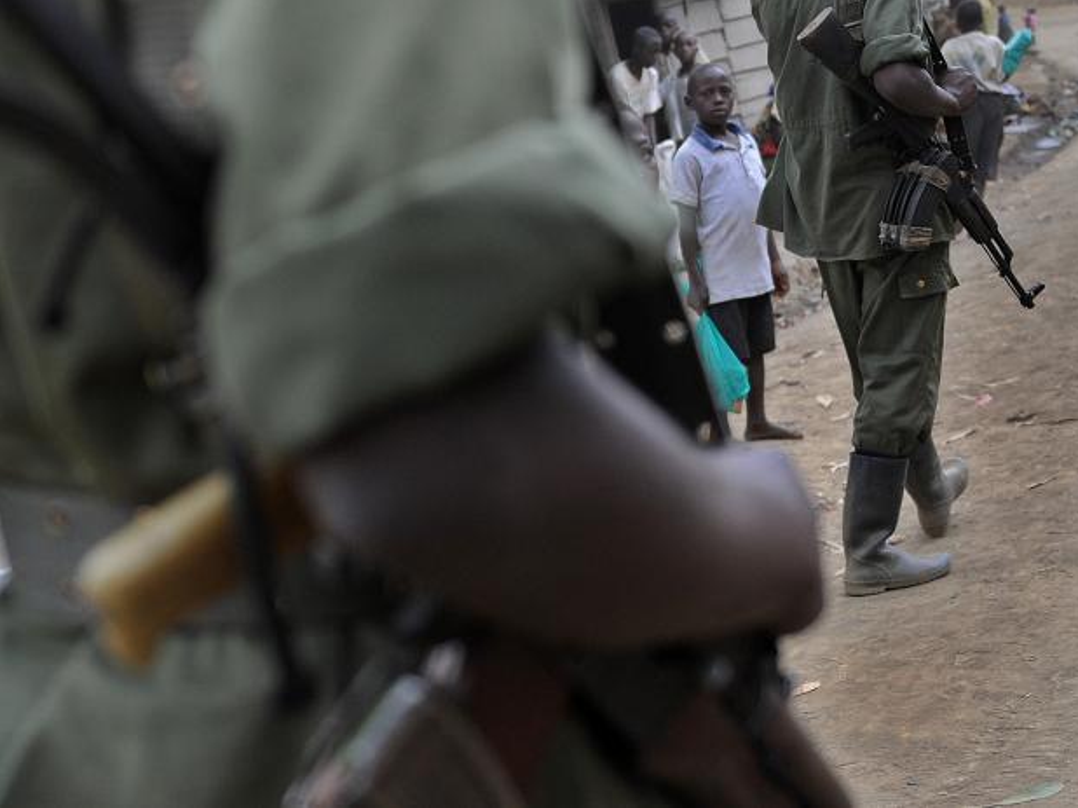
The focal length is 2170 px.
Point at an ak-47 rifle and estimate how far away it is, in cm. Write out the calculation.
Pixel: (920, 161)
Edge pixels: (815, 18), (1026, 308)
Size in pixels = √((1026 - 815)² + (308 - 18)²) = 359 px
True size ≈ 80.9 cm
Distance = focal length × true size / size in pixels = 2170 × 80.9 / 359 = 489.0 cm
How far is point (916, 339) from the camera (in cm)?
495.5
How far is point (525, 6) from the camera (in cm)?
216.2
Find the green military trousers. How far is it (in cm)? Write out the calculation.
Pixel: (892, 342)
Edge pixels: (892, 255), (892, 456)
Size in pixels = 456 - 255 = 201 px
True size ≈ 46.3 cm
Distance = focal length × true size / size in pixels = 2170 × 46.3 / 201 = 499.9 cm
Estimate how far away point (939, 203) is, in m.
4.868
